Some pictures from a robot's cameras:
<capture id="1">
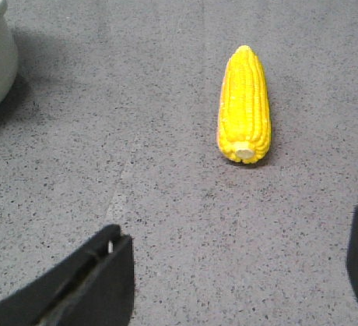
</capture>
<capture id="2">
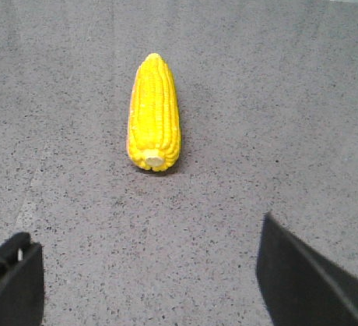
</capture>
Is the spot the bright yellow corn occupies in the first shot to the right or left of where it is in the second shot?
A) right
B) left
A
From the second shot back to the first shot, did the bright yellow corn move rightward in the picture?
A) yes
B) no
A
